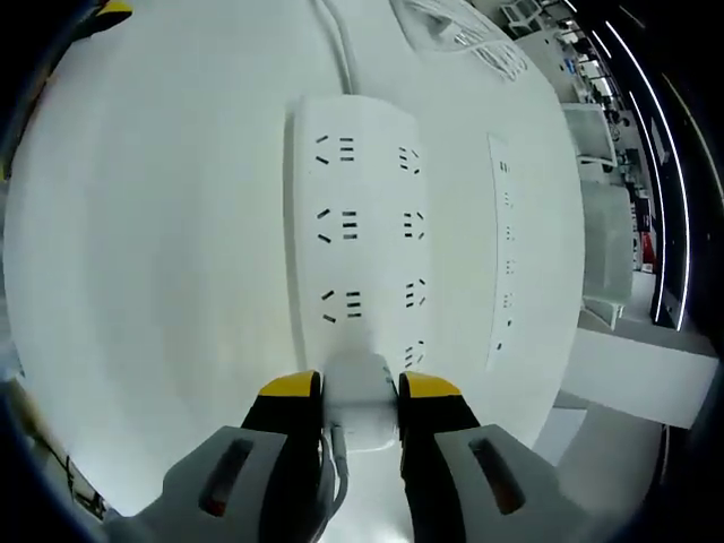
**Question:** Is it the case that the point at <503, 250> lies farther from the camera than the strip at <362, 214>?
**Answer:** Yes

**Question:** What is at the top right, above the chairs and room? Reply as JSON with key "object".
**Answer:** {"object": "ceiling lights"}

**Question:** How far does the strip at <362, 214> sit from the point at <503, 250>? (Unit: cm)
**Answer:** 20.4 cm

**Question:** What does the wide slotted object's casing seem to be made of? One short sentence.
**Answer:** It seems to be made of white plastic.

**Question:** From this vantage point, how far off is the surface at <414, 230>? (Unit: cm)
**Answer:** 15.2 cm

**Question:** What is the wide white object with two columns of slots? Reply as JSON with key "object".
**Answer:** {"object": "power strip"}

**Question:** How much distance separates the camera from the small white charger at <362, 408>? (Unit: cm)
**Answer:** 8.5 cm

